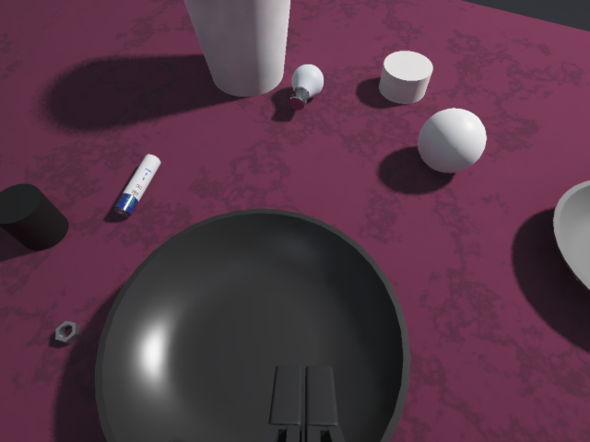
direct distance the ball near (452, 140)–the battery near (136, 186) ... 192 mm
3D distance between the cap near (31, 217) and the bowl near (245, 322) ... 127 mm
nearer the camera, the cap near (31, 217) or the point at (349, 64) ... the cap near (31, 217)
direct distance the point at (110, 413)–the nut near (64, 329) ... 64 mm
